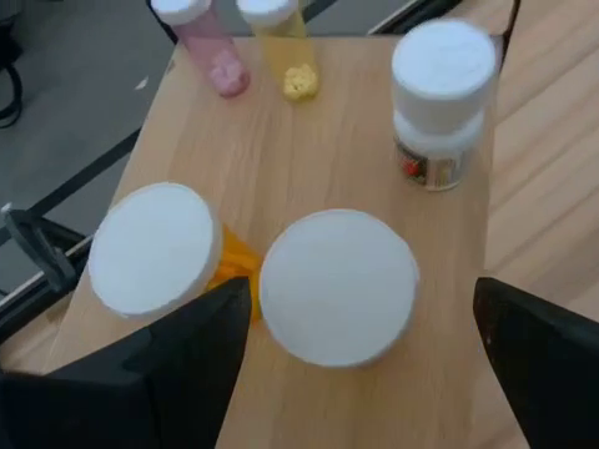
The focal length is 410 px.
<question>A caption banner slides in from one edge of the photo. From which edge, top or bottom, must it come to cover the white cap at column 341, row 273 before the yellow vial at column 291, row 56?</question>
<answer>bottom</answer>
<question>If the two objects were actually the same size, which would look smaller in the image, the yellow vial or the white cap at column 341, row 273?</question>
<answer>the yellow vial</answer>
